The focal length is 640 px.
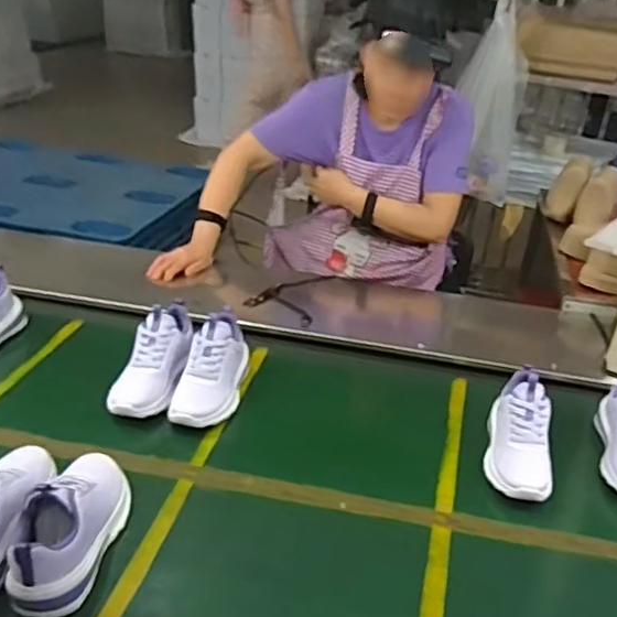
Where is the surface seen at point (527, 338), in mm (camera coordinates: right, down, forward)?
(514, 74, 1475)

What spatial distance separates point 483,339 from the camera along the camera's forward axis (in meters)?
1.532

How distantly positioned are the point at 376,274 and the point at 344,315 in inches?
4.75

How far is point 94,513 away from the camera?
0.716 meters

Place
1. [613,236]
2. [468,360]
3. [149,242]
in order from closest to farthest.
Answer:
[468,360], [613,236], [149,242]

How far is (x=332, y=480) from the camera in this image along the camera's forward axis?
143.1cm

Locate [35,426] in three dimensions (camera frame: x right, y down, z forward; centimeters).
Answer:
(-43.2, 19.5, 104.8)

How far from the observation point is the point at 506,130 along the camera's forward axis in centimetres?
212.3

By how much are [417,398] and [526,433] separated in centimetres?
58.8

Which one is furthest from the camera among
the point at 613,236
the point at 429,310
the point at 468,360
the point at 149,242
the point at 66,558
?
the point at 149,242

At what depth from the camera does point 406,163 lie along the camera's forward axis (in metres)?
1.429

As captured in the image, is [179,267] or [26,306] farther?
[179,267]

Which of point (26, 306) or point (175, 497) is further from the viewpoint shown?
point (26, 306)

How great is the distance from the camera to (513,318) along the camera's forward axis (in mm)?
1486

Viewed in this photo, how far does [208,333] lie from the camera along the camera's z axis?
3.300ft

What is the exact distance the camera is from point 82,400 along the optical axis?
115.7cm

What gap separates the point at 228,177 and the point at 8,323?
0.524 meters

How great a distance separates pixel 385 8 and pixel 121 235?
151.5 centimetres

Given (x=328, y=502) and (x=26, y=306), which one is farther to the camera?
(x=26, y=306)

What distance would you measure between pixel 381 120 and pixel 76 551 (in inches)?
41.17

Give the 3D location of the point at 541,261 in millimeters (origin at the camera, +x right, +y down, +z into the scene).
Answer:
(676, -128, 1855)

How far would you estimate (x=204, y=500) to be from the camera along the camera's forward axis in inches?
32.27

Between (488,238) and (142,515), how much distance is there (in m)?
2.237
